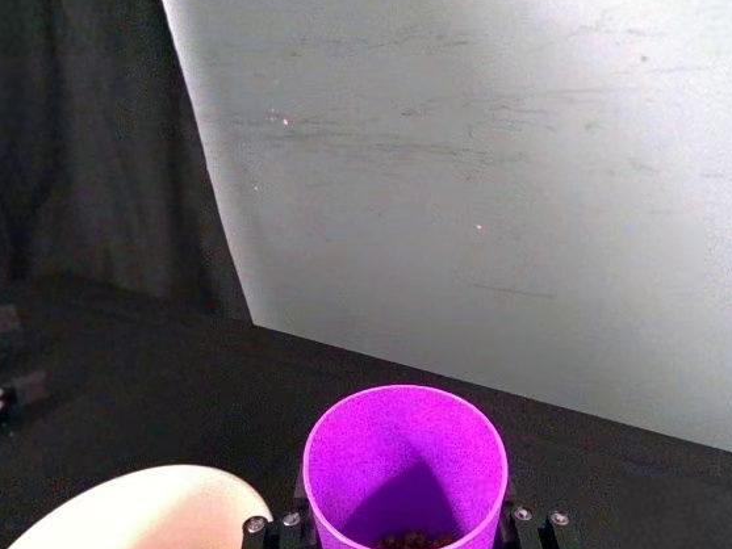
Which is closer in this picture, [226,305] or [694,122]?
[694,122]

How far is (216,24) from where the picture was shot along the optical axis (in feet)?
2.691

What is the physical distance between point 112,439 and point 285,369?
0.524ft

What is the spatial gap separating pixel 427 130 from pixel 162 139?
0.428 meters

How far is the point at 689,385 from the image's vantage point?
0.650 metres

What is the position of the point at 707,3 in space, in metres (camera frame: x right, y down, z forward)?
(0.331, -0.263, 0.504)

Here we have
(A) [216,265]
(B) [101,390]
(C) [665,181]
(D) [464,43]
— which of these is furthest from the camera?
(A) [216,265]

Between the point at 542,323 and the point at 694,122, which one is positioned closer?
the point at 694,122

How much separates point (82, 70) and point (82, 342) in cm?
44.2

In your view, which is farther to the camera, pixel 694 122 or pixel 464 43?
pixel 464 43

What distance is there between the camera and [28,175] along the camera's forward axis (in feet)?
2.555

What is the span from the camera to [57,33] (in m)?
0.752

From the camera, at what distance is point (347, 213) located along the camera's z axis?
2.700 feet

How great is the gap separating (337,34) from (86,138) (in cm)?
42.3

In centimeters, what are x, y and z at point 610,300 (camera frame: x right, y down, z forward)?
(31.3, 3.3, 66.0)

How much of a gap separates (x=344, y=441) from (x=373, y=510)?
0.093 ft

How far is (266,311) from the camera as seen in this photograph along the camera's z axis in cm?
102.2

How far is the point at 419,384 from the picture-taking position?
46.0 cm

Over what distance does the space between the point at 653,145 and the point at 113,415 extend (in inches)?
24.36

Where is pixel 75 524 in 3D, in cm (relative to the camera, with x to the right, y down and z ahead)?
(-15.2, 13.1, 26.5)

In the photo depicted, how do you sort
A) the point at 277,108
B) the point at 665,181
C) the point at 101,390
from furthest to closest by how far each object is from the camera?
the point at 277,108 → the point at 665,181 → the point at 101,390

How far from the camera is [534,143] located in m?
0.636

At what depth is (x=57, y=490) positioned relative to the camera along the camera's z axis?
38.7cm
